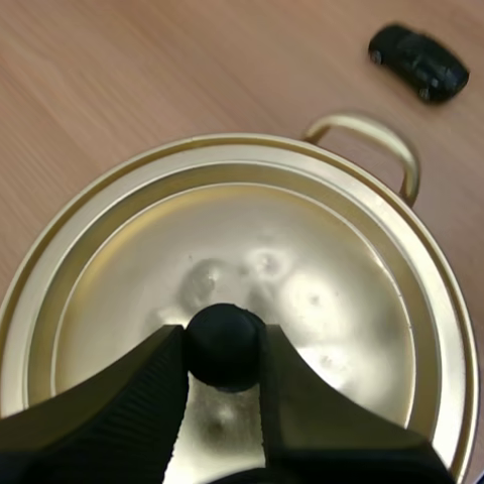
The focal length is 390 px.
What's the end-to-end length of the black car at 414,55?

Around 6.4 cm long.

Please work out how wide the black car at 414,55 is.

2.9 cm wide.

